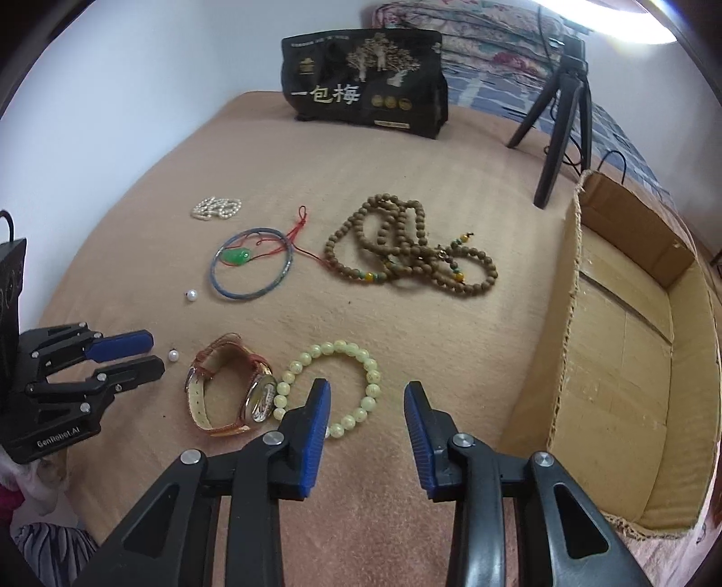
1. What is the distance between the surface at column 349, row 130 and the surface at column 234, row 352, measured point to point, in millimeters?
316
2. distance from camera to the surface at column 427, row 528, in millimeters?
113
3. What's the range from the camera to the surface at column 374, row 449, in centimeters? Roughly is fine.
14
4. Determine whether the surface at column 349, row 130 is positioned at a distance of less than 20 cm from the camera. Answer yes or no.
no
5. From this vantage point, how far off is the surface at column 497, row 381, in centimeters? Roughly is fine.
15
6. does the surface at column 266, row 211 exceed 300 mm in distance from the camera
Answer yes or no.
no
